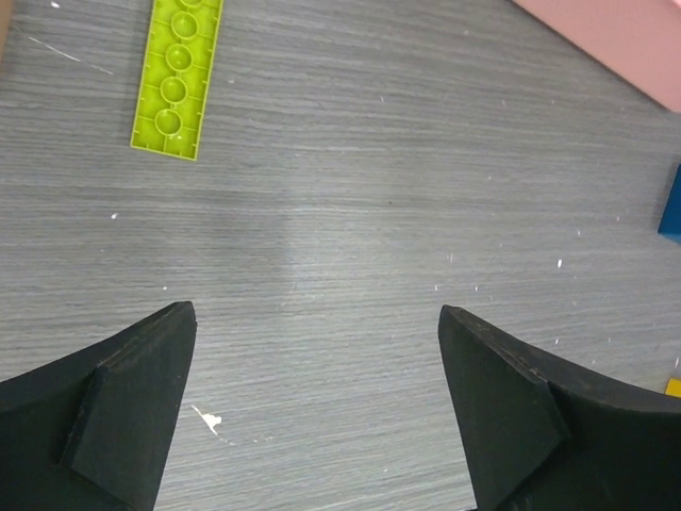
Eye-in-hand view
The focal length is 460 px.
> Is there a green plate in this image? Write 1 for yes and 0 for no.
1
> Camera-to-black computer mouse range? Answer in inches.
I can't answer that: there isn't a black computer mouse in the photo.
